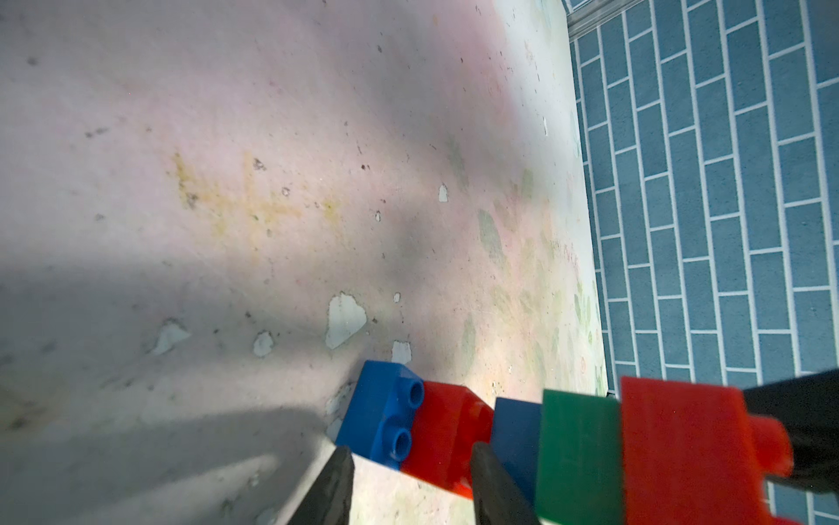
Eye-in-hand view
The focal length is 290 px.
Question: Does the width of the blue brick located at (x=386, y=401) exceed 3.5 cm? Write 1 for yes and 0 for no.
Answer: 0

Question: Estimate the distance that separates the red lego brick located at (x=452, y=420) and the blue brick located at (x=386, y=401). Measure in cm.
Answer: 2.4 cm

